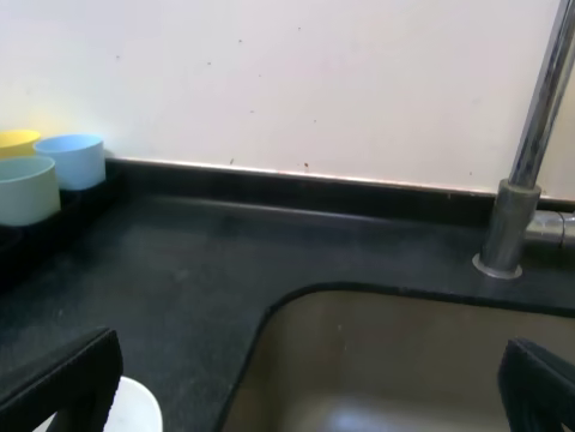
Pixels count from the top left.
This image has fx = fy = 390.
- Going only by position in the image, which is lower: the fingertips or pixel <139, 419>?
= pixel <139, 419>
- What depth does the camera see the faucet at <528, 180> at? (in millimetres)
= 368
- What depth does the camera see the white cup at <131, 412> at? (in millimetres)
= 257
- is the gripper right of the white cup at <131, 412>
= yep
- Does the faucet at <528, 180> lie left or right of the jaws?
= right
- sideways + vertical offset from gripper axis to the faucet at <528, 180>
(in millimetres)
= 197 right and 68 down
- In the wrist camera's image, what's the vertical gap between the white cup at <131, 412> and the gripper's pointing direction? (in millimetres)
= 159 down
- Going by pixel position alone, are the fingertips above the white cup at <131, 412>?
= yep
